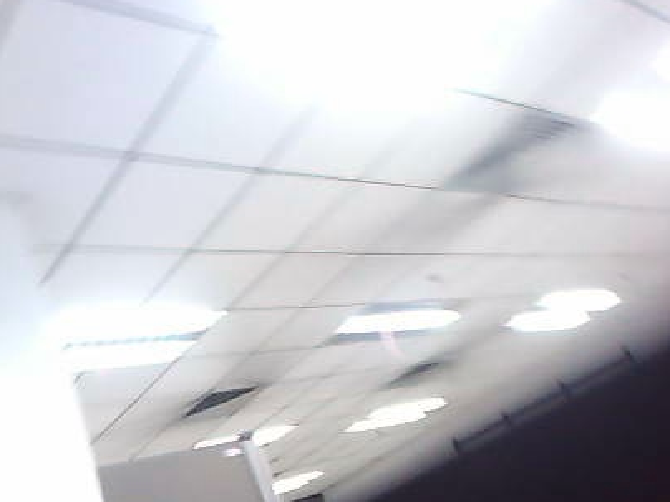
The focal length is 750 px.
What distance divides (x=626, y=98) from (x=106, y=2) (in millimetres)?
2040

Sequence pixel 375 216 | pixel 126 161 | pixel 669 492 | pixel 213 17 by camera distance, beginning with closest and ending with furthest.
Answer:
1. pixel 669 492
2. pixel 213 17
3. pixel 126 161
4. pixel 375 216

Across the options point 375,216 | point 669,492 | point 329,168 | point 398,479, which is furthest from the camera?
point 375,216

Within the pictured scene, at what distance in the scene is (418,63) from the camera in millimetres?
2322

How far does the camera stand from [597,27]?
2483 millimetres

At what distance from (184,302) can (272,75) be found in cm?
143.4

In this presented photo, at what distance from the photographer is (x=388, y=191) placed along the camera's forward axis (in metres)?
3.017

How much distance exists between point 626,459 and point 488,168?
8.540 feet

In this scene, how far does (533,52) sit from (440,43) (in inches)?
15.01

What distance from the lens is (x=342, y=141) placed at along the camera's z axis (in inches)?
100.81

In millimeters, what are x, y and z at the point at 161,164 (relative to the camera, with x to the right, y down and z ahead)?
(-545, -272, 2340)

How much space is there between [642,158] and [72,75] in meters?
2.603

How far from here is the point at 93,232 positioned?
99.98 inches

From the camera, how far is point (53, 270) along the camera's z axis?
2.660 m

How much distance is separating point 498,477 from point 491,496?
0.018 metres

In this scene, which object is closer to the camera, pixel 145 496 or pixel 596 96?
pixel 145 496

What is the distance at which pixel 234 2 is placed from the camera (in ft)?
6.059

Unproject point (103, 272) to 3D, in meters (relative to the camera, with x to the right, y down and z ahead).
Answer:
(-0.878, 0.081, 2.801)

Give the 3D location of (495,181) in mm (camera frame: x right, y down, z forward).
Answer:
(664, -290, 3235)

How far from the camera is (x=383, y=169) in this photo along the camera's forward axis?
9.284ft

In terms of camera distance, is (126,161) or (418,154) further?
(418,154)

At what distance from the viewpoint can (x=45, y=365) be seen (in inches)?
85.50

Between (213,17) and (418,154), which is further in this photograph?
(418,154)
